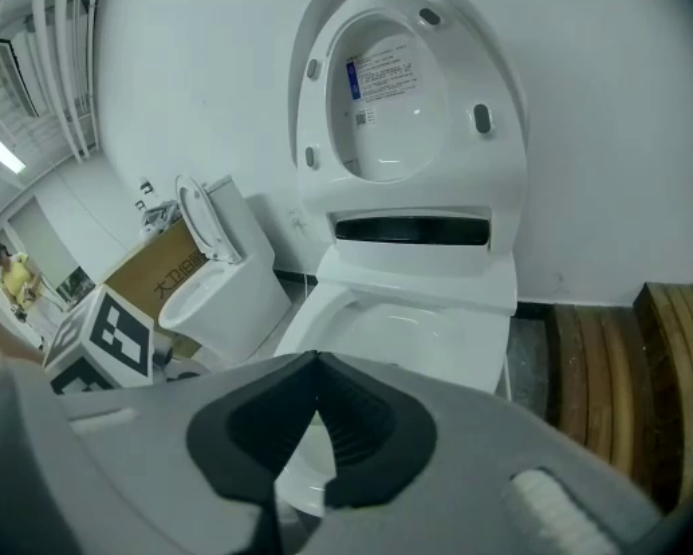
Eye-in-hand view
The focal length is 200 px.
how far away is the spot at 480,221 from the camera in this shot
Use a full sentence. The estimated depth of the spot at 480,221 from the camera is 30.0 cm.
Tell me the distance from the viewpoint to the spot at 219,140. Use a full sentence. From where the picture was taken, the spot at 219,140 is about 63.4 cm away.
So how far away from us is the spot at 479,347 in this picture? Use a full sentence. The range from the camera to the spot at 479,347 is 29.3 cm.
